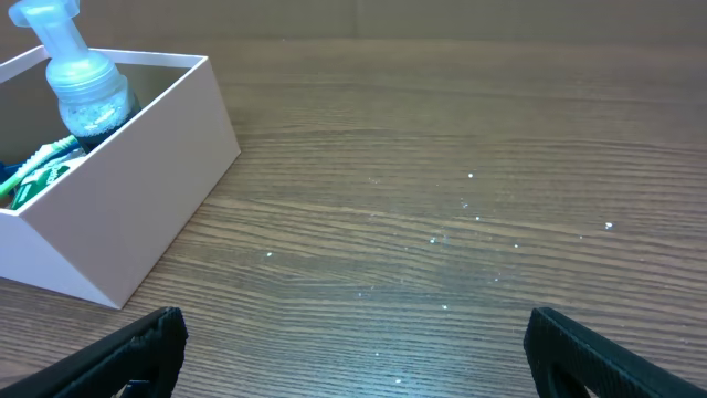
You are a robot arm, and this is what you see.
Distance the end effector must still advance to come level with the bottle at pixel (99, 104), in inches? 7.0in.
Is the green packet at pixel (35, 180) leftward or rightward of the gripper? Left.
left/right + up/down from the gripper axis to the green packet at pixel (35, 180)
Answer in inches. 10.8in to the left, then 1.7in down.
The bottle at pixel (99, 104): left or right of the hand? Left.
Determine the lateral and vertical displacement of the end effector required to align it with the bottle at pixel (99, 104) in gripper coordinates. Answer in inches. 6.9in to the left, then 1.1in up.
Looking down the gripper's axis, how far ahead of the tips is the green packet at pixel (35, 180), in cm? 21.1cm.
